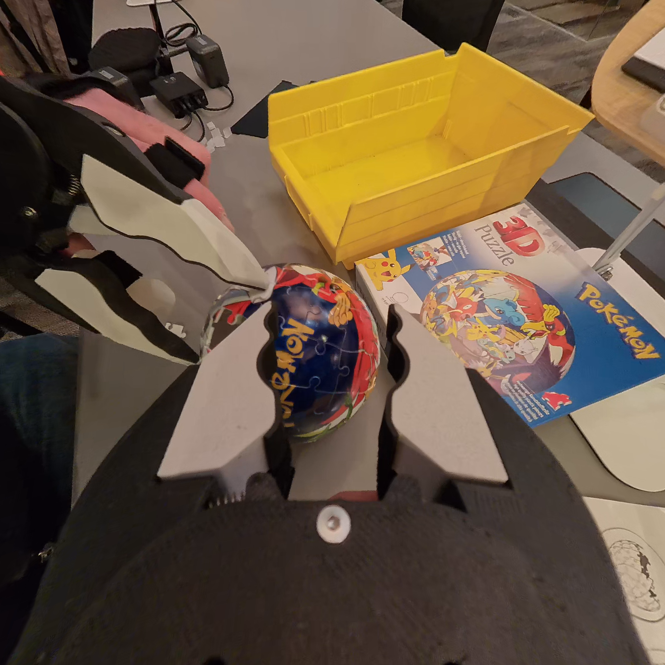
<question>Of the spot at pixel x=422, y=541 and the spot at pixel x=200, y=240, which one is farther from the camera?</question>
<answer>the spot at pixel x=200, y=240</answer>
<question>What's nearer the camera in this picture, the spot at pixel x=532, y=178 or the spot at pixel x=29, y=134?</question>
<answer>the spot at pixel x=29, y=134</answer>
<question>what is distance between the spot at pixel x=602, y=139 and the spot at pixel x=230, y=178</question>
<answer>222.8 cm</answer>
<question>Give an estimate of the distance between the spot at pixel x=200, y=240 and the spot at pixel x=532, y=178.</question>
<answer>38.9 cm</answer>
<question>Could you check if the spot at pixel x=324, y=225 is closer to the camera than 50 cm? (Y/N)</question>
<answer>Y</answer>
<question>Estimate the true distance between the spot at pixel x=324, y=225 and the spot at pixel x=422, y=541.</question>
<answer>29.3 cm</answer>
